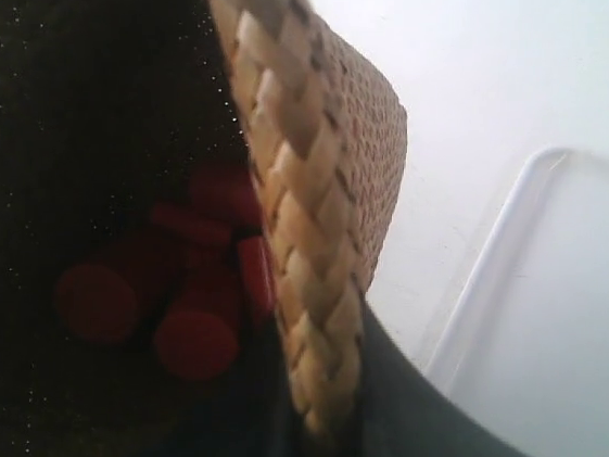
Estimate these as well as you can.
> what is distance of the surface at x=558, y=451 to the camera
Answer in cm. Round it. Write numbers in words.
Thirty-three centimetres.
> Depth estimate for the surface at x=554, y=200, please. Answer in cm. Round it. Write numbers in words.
Forty centimetres.
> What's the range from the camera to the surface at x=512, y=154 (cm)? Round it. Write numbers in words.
Forty-two centimetres.
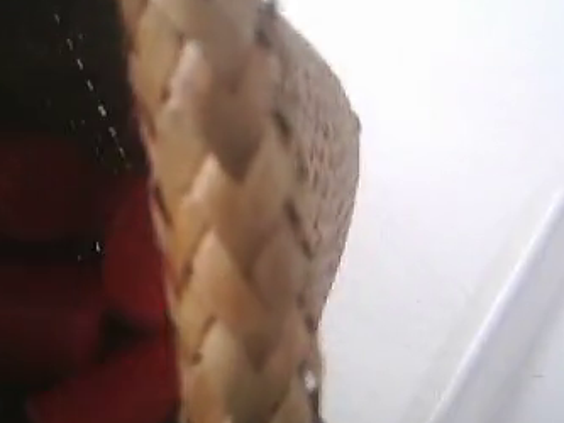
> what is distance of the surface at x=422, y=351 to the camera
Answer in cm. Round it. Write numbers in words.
Thirty-nine centimetres.
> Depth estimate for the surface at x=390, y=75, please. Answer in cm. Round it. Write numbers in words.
Forty-nine centimetres.
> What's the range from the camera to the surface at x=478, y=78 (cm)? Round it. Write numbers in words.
Forty-eight centimetres.
